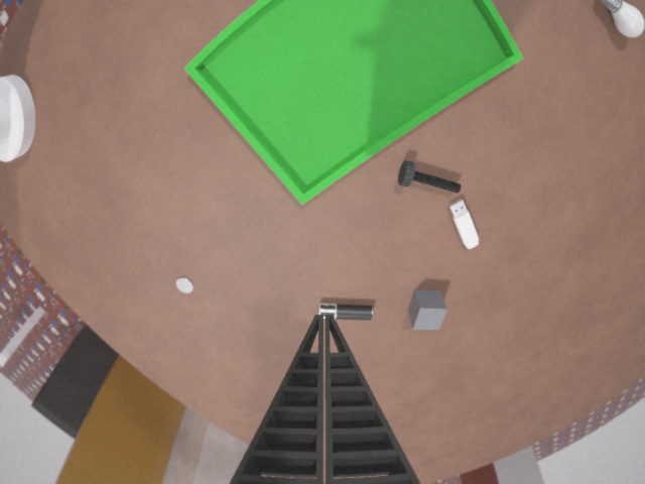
What's the as-the-crow-flies distance from the plug at pixel (464,224) to the coin at pixel (184,284)? Give it in metres. Format: JSON
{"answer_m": 0.26}
What's the as-the-crow-flies distance from the tray at pixel (346,76) to the point at (154,349)? Give it in metres. Format: JSON
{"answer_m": 0.37}
What's the as-the-crow-flies distance from the bolt at pixel (410,174) to the battery at pixel (347,312)? Give it in metres. Format: JSON
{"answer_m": 0.14}
What's the as-the-crow-flies distance from the point at (403,372) to the block at pixel (426,310)? Give it in metres. Format: JSON
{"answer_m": 0.13}
What's the as-the-crow-flies distance from the point at (483,23) to the point at (254,0)? Give it in metres. Format: JSON
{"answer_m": 0.16}
What's the as-the-crow-flies distance from the point at (383,29) to the point at (183,44)? Give it in metres. Format: JSON
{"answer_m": 0.14}
I'd like the distance from the camera to the battery at pixel (347,312). Give it in metres. Format: JSON
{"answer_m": 0.29}
